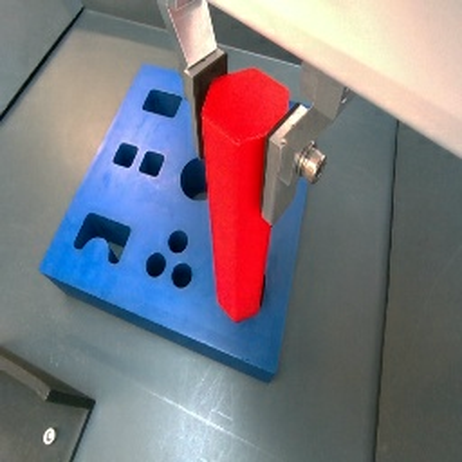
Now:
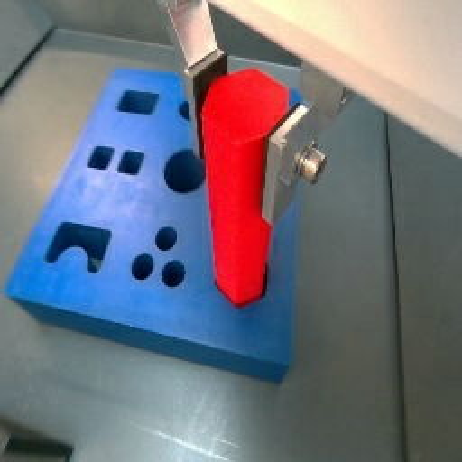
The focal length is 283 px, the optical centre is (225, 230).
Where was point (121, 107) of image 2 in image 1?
[147, 106]
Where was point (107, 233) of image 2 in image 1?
[127, 229]
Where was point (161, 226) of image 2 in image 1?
[174, 229]
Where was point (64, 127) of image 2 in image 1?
[93, 112]
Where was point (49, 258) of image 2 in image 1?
[77, 245]
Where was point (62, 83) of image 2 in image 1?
[93, 67]
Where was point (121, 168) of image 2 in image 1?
[143, 168]
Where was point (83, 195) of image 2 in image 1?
[108, 190]
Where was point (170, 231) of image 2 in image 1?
[182, 235]
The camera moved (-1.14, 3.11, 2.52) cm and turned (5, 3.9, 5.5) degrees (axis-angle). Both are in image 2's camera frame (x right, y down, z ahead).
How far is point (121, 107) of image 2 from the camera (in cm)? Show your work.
In image 1: (147, 106)
Lens distortion: small, but non-square pixels can throw off triangulation
Depth by eye ≈ 32.1 cm
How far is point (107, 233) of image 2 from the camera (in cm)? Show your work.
In image 1: (127, 229)
Lens distortion: small
Without the rotation = (127, 229) rotated by (-5, -3.9, -5.5) degrees = (106, 265)
Shift in y = 265 − 233 = 32 px
Pixels from centre = 265 − 230 = 35 px
Depth = (focal length × move down − pixels from centre × move ahead) / shift = (283 × 3.11 − 35 × 2.52) / 32 = (880.13 − 88.2) / 32 = 791.93 / 32 = 24.7 cm
